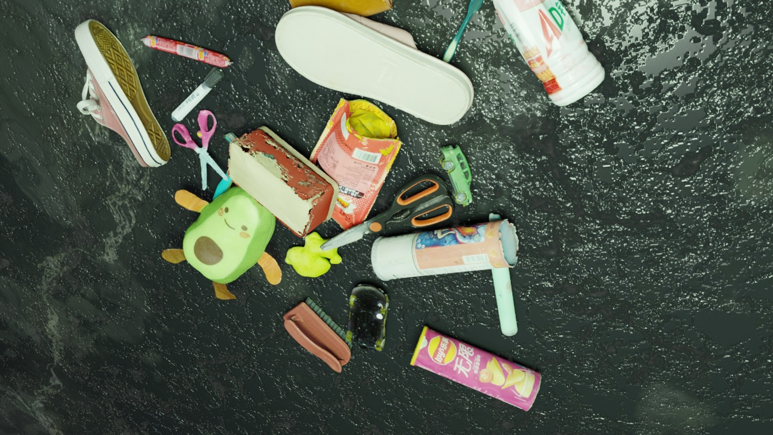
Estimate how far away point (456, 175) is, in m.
0.767
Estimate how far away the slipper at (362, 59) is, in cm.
72.6
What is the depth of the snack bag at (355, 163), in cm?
83.0
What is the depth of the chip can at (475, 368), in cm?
94.7
